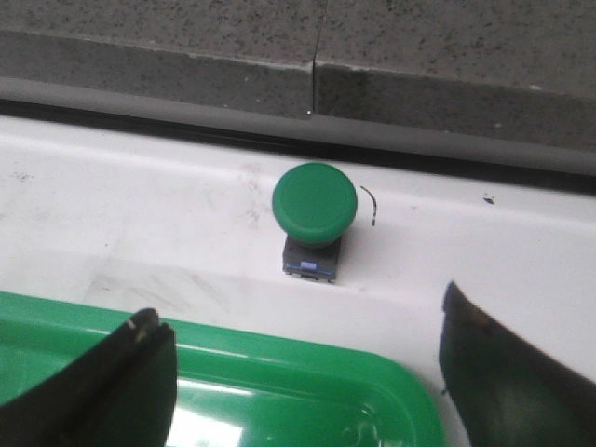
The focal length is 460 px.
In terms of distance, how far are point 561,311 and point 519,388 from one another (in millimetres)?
203

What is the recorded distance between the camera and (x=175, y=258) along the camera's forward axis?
0.265m

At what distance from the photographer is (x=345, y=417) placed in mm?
228

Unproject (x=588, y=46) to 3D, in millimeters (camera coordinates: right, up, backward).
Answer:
(132, 75, -208)

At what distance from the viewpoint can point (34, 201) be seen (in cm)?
28.3

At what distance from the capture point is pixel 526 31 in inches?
8.35

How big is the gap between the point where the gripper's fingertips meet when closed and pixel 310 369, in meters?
0.101

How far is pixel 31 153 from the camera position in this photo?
29.9 cm

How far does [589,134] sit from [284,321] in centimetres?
17.5

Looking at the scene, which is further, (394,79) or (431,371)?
(431,371)

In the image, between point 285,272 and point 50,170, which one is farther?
point 50,170

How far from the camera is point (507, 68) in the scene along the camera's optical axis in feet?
0.667

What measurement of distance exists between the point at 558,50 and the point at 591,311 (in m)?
0.140

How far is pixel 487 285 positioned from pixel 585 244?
0.064 m

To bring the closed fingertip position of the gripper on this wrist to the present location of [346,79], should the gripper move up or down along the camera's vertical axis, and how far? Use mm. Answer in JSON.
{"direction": "up", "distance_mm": 93}

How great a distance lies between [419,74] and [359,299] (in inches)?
4.73

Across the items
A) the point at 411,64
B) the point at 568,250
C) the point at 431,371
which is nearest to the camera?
the point at 411,64

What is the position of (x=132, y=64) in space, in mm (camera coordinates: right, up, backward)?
(-79, 72, -226)

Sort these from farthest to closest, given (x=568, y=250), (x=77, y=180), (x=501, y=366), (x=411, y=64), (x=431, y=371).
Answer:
(x=77, y=180), (x=568, y=250), (x=431, y=371), (x=411, y=64), (x=501, y=366)

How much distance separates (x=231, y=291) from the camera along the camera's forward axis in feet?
0.835

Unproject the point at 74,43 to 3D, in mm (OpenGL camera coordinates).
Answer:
(-105, 80, -220)

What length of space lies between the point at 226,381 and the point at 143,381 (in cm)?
14.3

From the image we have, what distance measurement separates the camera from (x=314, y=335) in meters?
0.244

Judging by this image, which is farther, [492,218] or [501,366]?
[492,218]

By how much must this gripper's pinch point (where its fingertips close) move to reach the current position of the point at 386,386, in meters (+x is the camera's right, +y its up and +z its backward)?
(0.038, -0.046, -0.090)

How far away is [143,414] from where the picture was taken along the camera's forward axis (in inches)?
3.87

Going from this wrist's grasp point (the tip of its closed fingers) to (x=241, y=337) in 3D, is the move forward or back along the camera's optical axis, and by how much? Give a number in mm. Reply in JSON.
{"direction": "forward", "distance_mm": 99}
